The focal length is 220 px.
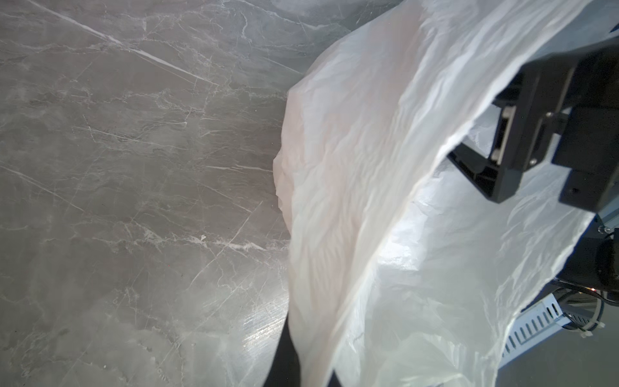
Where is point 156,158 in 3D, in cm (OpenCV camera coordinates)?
(-20.3, -4.0, 30.1)

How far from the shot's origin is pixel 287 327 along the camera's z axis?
0.08m

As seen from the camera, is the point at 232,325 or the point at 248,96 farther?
the point at 248,96

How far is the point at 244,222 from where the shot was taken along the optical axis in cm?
30.1

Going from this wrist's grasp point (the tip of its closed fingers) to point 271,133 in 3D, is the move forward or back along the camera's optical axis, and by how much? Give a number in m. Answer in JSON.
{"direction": "forward", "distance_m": 0.224}

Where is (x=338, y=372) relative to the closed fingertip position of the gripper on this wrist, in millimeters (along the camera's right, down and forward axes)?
(30, 90, 83)

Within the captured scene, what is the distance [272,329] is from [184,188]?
213mm

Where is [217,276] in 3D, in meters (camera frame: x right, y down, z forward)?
(-0.114, 0.108, 0.290)

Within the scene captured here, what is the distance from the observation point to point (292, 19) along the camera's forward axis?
1.133ft

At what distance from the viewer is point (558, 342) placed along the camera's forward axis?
12.49 inches

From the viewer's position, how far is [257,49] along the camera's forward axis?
33.4 centimetres

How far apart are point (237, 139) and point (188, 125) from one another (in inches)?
2.79

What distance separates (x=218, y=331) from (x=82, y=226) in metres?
0.22

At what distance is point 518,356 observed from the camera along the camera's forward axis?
12.20 inches

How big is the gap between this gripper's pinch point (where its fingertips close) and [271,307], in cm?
22.2

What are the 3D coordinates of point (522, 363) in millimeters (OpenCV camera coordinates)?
(314, 232, 309)

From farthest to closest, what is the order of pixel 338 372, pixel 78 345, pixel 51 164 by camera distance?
pixel 51 164 → pixel 78 345 → pixel 338 372

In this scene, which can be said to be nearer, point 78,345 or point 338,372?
point 338,372

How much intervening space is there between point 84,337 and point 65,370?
3.9cm

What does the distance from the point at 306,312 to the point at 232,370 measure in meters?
0.28

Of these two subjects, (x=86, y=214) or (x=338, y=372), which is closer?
(x=338, y=372)

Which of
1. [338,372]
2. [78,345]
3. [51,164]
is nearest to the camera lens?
[338,372]

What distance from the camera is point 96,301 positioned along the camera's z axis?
0.27 m

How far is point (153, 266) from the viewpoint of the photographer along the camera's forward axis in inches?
11.20

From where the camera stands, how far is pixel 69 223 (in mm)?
282

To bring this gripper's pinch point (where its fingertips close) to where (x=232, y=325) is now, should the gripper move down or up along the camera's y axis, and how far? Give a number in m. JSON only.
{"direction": "down", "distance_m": 0.116}

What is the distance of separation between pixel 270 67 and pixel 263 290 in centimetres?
30.5
